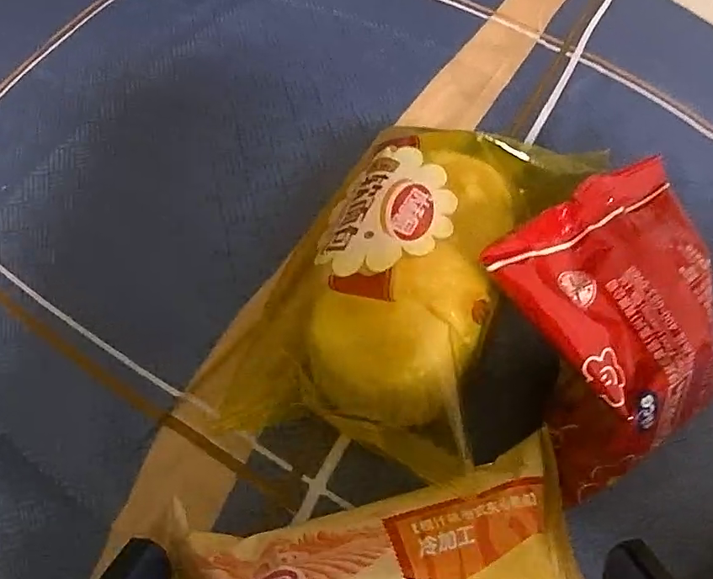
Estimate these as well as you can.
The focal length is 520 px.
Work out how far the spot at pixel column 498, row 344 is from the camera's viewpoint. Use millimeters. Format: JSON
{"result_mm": 146}
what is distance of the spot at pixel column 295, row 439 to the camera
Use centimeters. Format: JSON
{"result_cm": 13.2}
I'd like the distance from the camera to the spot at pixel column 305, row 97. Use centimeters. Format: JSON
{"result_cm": 19.2}
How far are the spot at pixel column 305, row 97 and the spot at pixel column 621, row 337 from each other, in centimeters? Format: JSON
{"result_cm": 14.5}
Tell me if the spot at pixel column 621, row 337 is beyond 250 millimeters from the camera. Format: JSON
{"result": false}
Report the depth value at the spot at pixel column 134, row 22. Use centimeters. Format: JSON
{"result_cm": 22.4}
